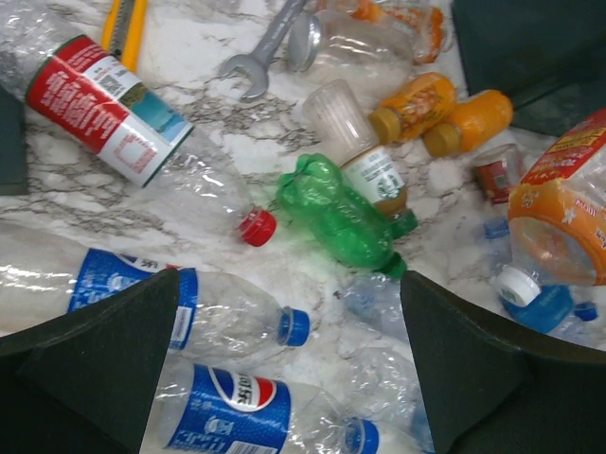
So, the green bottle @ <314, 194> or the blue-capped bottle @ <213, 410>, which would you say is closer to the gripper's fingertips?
the blue-capped bottle
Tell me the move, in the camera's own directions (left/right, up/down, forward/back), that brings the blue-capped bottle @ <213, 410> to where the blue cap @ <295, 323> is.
5.2 cm right, 4.3 cm up, 5.7 cm forward
